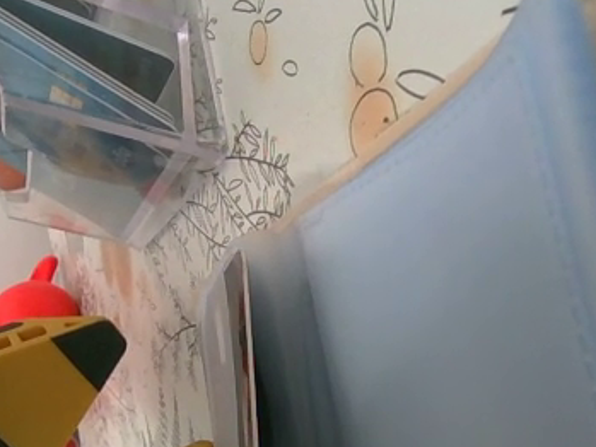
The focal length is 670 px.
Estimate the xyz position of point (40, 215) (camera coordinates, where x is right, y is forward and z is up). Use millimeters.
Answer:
(-84, 216, 2)

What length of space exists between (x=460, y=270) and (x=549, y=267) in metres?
0.014

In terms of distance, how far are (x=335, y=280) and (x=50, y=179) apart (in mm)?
109

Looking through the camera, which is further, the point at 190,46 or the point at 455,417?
the point at 190,46

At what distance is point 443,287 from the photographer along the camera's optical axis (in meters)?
0.081

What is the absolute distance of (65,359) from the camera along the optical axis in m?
0.234

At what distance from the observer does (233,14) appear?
0.459 ft

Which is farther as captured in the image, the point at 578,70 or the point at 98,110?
the point at 98,110

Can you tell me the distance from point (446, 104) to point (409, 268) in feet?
0.071

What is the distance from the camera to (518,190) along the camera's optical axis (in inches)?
2.64

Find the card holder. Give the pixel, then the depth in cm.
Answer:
[479, 391], 7.5 cm

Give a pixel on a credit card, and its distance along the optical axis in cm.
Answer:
(245, 374), 11.1 cm

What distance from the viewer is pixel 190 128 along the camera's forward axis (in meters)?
0.152

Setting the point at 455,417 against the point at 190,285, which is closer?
the point at 455,417

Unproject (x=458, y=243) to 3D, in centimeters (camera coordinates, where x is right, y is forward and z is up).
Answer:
(1.8, 7.7, -0.2)

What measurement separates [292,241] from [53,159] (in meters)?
0.081

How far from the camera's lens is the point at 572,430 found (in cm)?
6.3

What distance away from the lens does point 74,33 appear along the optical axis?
0.488 feet

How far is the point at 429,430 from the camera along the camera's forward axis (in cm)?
8.6
